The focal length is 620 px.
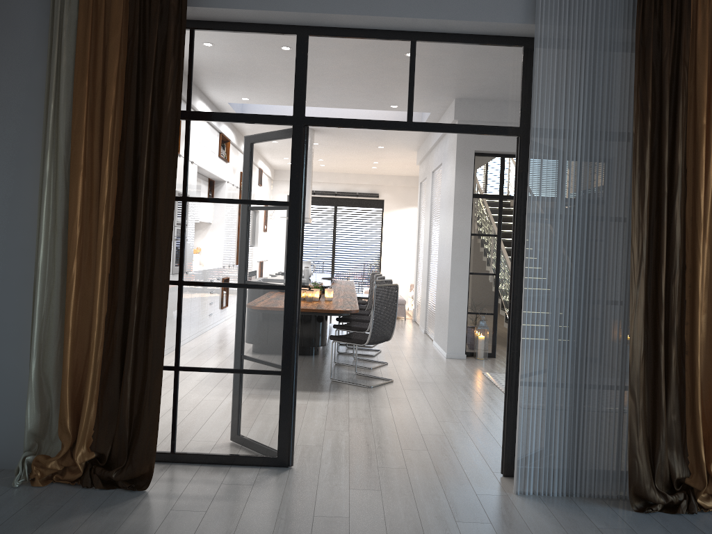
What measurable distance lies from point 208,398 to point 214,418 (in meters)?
0.13

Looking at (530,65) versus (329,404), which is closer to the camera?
(530,65)

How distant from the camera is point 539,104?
11.6 ft

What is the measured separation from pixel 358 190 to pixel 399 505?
13.4 meters

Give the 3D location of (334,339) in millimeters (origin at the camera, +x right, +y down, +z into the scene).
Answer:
(-216, 905, 6279)

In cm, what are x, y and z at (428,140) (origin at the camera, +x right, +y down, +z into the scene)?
(123, -187, 1047)

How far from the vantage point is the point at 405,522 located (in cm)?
309

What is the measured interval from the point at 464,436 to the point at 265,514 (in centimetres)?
195

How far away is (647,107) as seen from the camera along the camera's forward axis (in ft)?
11.2

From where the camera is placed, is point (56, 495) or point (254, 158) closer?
point (56, 495)

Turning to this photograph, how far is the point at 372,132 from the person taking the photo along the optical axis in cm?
1047

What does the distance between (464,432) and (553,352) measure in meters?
1.45

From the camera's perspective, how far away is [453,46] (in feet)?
12.4

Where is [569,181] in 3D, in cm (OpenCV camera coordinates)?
(122, -39, 352)

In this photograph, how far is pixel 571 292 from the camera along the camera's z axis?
3.52 metres

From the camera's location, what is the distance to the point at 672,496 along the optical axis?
11.0 ft

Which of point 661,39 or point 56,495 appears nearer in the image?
point 56,495

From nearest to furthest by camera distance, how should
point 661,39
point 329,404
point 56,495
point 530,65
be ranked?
point 56,495
point 661,39
point 530,65
point 329,404

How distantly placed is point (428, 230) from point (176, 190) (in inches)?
276

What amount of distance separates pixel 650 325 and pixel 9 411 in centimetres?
367

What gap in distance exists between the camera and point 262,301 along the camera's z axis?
12.4 feet

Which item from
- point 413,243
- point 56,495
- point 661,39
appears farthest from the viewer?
point 413,243

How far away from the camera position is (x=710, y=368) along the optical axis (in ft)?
11.4
